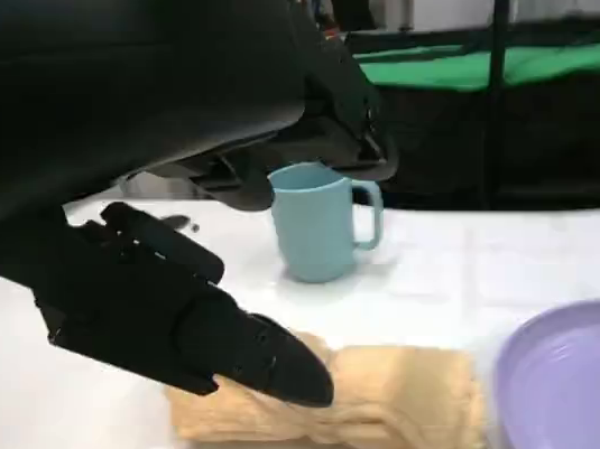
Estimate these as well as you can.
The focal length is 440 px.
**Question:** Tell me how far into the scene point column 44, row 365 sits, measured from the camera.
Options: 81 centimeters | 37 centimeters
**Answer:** 37 centimeters

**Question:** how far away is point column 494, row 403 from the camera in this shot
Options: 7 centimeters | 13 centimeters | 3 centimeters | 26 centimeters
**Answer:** 26 centimeters

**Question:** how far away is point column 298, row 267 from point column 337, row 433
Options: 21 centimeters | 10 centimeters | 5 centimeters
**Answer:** 21 centimeters

